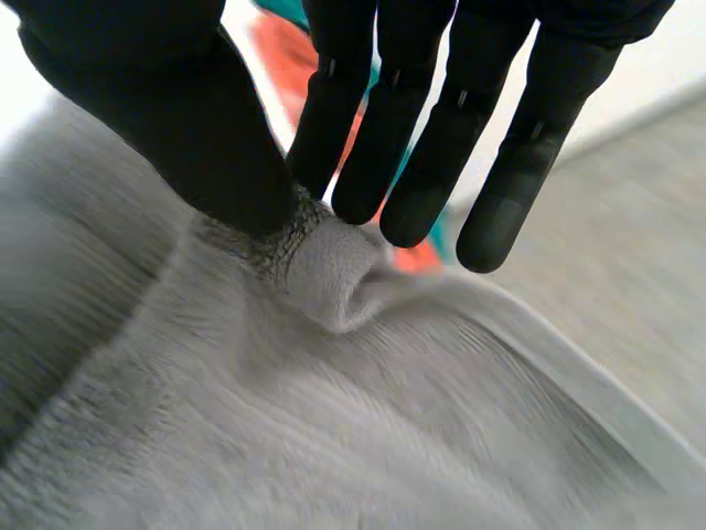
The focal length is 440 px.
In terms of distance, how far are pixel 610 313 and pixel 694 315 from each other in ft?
0.32

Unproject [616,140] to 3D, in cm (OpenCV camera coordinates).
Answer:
(48.1, -21.8, 77.7)

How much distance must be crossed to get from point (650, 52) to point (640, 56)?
0.63 inches

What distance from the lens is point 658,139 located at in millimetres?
734

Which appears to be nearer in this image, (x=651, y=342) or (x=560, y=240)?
(x=651, y=342)

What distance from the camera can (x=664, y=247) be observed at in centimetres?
64.4

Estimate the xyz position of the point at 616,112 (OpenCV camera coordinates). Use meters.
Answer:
(0.495, -0.277, 0.799)

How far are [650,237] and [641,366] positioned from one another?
204mm

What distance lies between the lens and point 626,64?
2.494ft

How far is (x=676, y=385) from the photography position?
0.56m

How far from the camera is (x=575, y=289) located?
0.69 m

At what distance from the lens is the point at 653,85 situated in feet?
2.54

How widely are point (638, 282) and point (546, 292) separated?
129mm

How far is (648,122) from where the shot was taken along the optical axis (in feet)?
2.50

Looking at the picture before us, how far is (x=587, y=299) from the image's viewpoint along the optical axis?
0.67 meters

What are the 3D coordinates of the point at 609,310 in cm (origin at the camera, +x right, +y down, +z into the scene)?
(38.9, 7.4, 64.5)

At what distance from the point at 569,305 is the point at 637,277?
0.10 m

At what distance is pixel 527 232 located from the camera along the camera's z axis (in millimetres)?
784

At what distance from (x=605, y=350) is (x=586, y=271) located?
0.13m

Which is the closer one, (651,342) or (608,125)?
(651,342)
